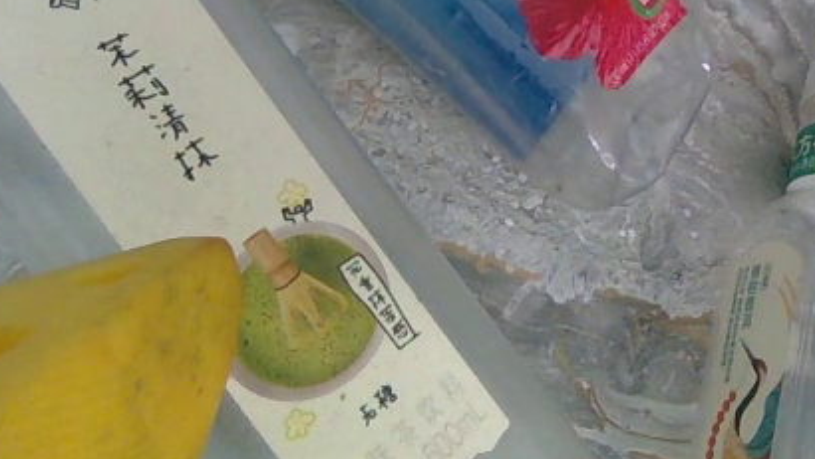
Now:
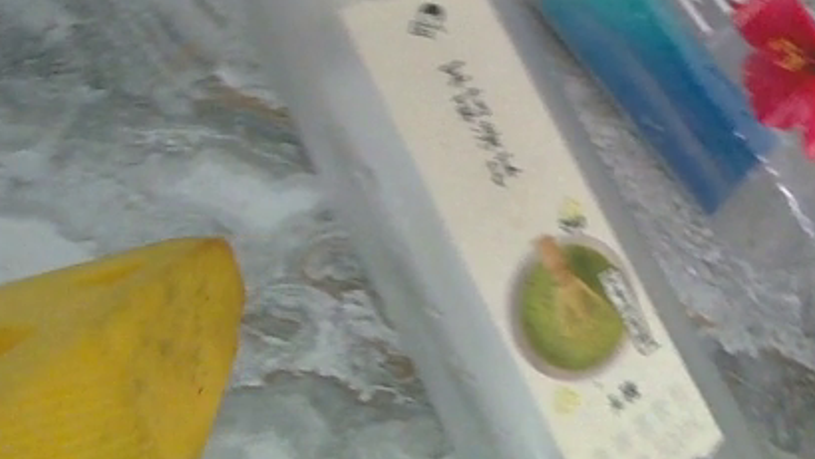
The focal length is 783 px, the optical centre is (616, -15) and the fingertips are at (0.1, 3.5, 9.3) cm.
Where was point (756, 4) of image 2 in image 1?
out of view
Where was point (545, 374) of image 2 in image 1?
[271, 398]
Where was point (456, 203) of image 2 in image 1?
[130, 211]
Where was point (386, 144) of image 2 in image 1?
[26, 151]
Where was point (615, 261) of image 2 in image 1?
[358, 245]
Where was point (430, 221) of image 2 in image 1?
[97, 239]
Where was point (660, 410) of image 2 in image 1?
[427, 409]
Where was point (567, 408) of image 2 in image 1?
[302, 432]
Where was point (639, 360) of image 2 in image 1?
[396, 357]
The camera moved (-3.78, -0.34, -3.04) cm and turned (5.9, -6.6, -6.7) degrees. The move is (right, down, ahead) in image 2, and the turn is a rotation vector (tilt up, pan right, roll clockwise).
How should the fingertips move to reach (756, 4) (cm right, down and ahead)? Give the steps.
Same point in image 1: out of view, so can't triangulate
Depth by eye ≈ 22.5 cm
Right of the camera = (x − centre x) × depth / focal length = (756 − 616) × 22.5 / 783 = 4.0 cm
Down from the camera = (y − centre y) × depth / focal length = (4 − (-15)) × 22.5 / 783 = 0.5 cm
From the fingertips = (right, down, depth) − fingertips = (4.0, 0.5, 22.5) − (0.1, 3.5, 9.3) = (3.9, -3.0, 13.2) cm
Would the fingertips close on that exact spot? no
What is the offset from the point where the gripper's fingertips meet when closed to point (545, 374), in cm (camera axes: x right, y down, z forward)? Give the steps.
Same point in image 1: (271, 398)
Lens distortion: small
Corrected for the turn = (271, 398) rotated by (-5.9, 6.6, 6.7) degrees = (307, 445)
Parallax in x = 307 − 545 = -238 px
Pixels from centre = 307 − 616 = -309 px
Depth = (focal length × move right − pixels from centre × move ahead) / parallax = (783 × (-3.78) − (-309) × (-3.04)) / (-238) = (-2959.74 − 939.36) / (-238) = -3899.1 / (-238) = 16.4 cm
Right of the camera = (x − centre x) × depth / focal length = (545 − 616) × 16.4 / 783 = -1.5 cm
Down from the camera = (y − centre y) × depth / focal length = (374 − (-15)) × 16.4 / 783 = 8.1 cm
From the fingertips = (right, down, depth) − fingertips = (-1.5, 8.1, 16.4) − (0.1, 3.5, 9.3) = (-1.6, 4.6, 7.1) cm
Would the fingertips close on that exact spot? no
